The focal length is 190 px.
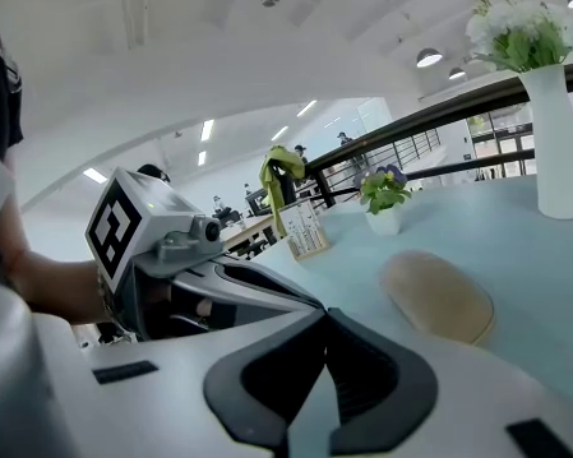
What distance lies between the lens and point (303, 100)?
2.92 metres

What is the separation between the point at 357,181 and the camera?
38.5 centimetres

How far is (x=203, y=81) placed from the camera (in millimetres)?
2188

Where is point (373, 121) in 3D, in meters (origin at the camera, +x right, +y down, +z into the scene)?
(2.159, -2.816, 4.227)

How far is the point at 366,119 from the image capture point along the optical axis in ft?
14.18

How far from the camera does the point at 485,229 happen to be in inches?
8.62

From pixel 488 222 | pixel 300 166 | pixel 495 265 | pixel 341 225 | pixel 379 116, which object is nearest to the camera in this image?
pixel 495 265

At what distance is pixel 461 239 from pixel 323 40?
428.3 centimetres

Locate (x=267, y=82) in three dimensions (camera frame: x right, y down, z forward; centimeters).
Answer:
(-39.2, -224.6, 257.6)

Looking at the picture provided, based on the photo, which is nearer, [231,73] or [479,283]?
[479,283]

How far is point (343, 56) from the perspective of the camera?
2891 mm

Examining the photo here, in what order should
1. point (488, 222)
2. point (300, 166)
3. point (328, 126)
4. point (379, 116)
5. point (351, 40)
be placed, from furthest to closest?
point (328, 126), point (379, 116), point (351, 40), point (300, 166), point (488, 222)

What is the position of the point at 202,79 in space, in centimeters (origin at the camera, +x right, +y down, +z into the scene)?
(-123.0, -195.4, 217.7)

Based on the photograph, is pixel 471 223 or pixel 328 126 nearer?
pixel 471 223

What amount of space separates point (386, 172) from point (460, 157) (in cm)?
636.4

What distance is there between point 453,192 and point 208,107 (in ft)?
9.47

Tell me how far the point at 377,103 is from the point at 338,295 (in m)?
5.43

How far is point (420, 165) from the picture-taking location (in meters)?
3.87

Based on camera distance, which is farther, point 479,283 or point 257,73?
point 257,73

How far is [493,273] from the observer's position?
0.15m

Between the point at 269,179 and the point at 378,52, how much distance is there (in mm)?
4638

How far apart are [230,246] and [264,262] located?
109.3 cm

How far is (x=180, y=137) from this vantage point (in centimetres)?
404.6
